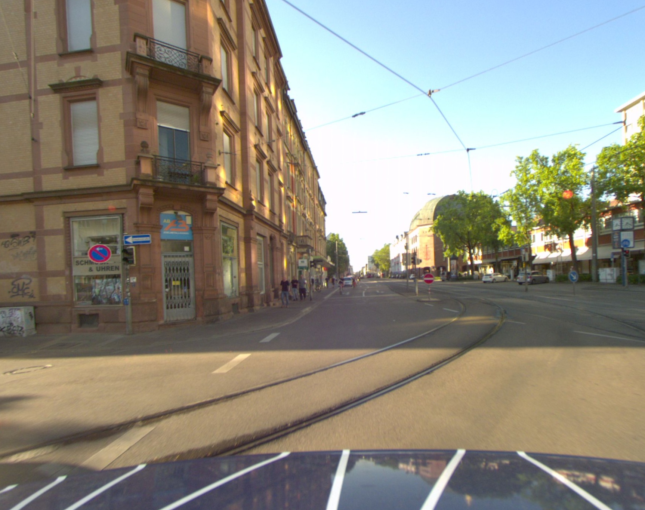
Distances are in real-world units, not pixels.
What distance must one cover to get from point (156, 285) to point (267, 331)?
4.15 m

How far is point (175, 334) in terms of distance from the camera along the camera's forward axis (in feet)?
38.1

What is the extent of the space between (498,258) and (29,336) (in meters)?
59.4

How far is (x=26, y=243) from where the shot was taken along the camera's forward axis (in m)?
12.8

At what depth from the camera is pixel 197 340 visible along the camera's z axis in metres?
10.5

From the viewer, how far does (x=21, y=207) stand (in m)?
12.9

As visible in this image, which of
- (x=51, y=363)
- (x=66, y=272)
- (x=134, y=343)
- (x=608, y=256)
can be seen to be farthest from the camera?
(x=608, y=256)

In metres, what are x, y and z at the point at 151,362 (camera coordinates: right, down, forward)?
(-3.89, 2.48, 7.94)

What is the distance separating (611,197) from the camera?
96.8 ft

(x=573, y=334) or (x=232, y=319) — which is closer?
(x=573, y=334)

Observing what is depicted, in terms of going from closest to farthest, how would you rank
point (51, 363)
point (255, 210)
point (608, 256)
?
point (51, 363) < point (255, 210) < point (608, 256)

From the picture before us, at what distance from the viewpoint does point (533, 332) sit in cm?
890

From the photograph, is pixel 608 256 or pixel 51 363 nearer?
pixel 51 363

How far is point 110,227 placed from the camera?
41.6 feet

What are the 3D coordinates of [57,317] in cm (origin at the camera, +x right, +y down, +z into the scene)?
(-901, 217, 1222)

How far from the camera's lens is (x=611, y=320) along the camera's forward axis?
33.0 feet

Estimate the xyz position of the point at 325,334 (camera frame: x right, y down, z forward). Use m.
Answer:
(0.13, 2.38, 9.97)

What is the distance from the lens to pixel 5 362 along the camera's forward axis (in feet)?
31.4

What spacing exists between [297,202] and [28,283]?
20.4 m

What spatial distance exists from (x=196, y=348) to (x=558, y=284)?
128ft

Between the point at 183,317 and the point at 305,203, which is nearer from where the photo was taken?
the point at 183,317

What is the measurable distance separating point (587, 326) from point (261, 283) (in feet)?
48.6

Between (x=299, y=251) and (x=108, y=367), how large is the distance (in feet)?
75.3
